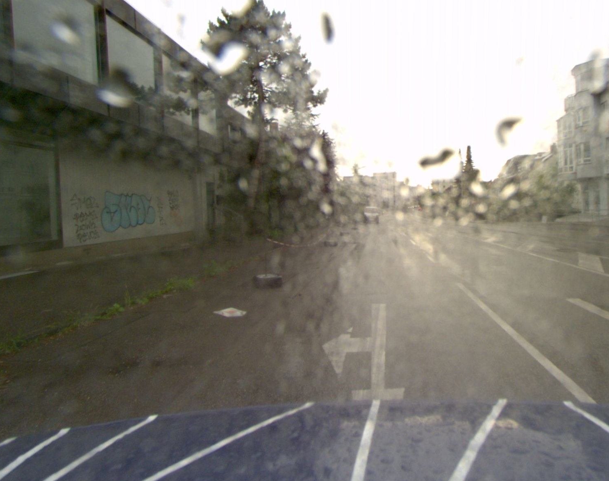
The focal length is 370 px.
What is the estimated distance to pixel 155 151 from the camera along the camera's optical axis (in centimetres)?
1342

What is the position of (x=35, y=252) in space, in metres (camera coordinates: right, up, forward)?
(-6.22, -0.23, 10.46)

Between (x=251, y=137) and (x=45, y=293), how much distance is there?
14.8 m

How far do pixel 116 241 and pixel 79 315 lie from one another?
22.8 ft

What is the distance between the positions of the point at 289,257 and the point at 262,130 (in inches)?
340

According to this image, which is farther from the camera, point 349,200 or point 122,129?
point 349,200

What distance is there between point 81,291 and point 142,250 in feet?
20.0

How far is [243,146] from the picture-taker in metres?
20.3

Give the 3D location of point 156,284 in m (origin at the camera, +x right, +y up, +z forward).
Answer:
(-3.06, -0.92, 9.03)

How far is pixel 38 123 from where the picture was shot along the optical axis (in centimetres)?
921

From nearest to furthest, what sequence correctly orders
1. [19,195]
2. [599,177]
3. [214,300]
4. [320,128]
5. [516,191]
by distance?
[214,300] → [19,195] → [599,177] → [320,128] → [516,191]

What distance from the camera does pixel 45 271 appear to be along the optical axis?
10771 mm

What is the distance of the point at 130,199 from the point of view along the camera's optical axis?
1384 centimetres

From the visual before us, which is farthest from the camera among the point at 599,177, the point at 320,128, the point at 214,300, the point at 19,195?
the point at 320,128

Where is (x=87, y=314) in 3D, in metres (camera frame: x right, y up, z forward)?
(-3.26, -1.12, 6.75)

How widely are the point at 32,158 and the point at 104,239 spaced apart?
2.98 m

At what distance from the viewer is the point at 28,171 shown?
40.5ft

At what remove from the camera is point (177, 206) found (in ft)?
54.5

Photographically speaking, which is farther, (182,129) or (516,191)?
(516,191)

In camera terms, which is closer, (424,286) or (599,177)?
(424,286)

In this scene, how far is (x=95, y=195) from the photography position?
12.3 m

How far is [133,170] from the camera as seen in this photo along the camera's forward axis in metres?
14.0

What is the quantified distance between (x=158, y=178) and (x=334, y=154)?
1632 centimetres
